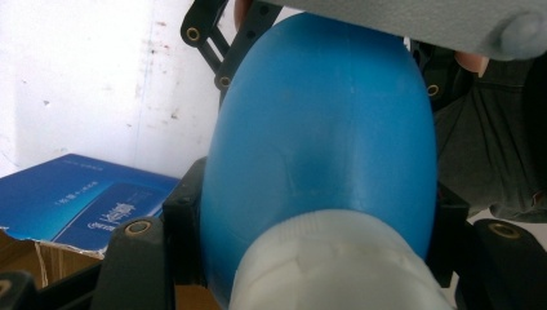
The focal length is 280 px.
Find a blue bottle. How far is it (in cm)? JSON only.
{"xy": [324, 145], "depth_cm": 6.0}
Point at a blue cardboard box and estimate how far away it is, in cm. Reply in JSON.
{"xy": [69, 198], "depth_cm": 26.3}
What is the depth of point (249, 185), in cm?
6.4
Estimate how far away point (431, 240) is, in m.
0.076
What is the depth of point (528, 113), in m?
0.387
